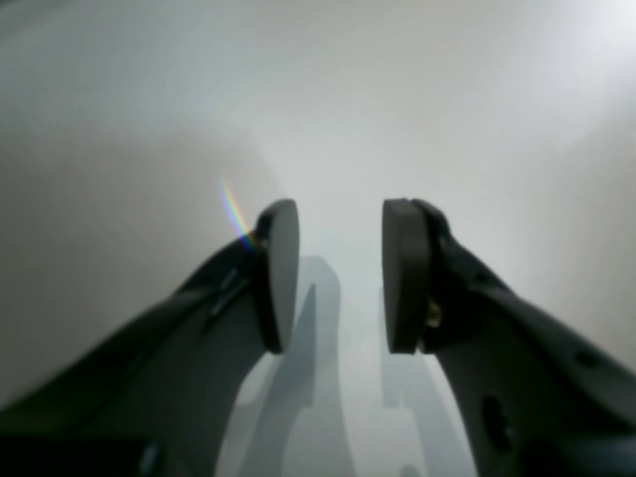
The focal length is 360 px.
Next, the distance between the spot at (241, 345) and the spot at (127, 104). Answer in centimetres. I'd say 15.9 cm.
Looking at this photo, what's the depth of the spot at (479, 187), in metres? Maybe 0.169 m.
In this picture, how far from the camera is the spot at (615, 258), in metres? Maybe 0.156 m.
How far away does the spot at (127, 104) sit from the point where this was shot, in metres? 0.190 m from the camera.
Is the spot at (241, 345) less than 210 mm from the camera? Yes
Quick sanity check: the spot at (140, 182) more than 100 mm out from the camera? Yes
